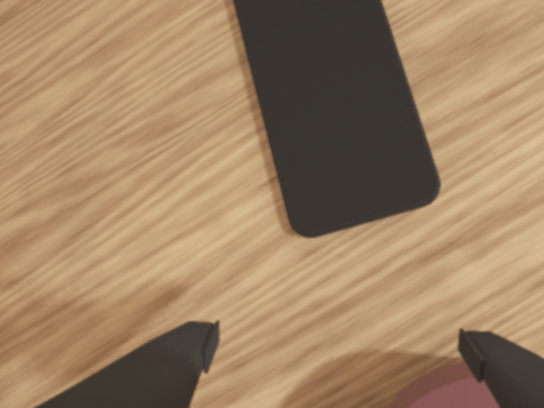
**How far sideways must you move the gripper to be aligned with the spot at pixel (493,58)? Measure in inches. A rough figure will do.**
3 in right to line up with the spot at pixel (493,58).

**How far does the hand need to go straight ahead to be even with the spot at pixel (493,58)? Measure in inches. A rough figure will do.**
About 6 in, forward only.

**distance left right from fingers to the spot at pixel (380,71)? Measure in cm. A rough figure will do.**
That's 3 cm right.

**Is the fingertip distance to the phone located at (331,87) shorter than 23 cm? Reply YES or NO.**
YES

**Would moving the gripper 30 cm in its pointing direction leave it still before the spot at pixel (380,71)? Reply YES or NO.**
NO

